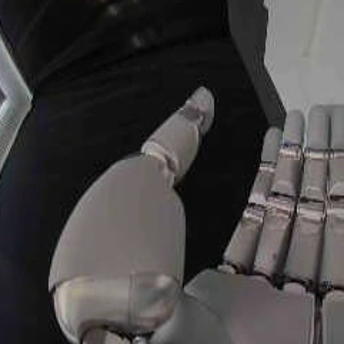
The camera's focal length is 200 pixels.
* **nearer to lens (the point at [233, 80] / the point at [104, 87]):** The point at [233, 80].
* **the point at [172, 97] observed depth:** 1.16 meters.
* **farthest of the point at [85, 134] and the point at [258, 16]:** The point at [85, 134].
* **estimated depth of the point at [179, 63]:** 1.29 meters.
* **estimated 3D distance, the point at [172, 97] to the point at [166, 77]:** 0.17 meters.
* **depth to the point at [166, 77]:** 1.25 meters.
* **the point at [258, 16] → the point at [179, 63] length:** 1.03 meters.
